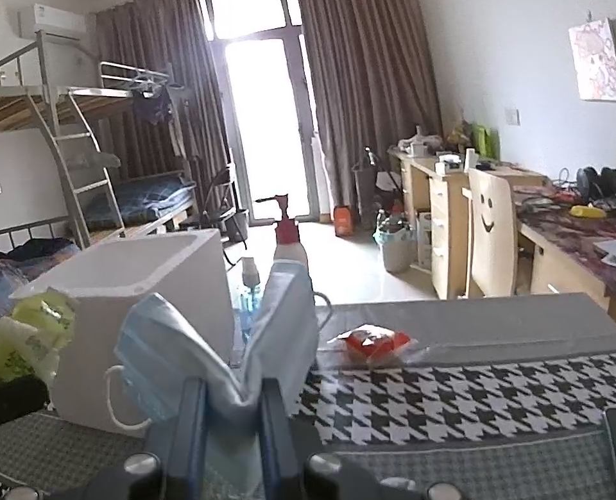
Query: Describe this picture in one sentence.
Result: A gripper holds a light blue face mask over a table in a dorm-like room with a bunk bed, desks, long curtains and a bright glass door.
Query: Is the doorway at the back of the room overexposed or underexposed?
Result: Overexposed
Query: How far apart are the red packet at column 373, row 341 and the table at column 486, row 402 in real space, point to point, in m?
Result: 0.15 metres
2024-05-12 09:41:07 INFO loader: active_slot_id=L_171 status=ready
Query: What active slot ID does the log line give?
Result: The active slot ID is L_171.
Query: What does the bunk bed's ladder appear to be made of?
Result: The ladder appears to be made of metal.
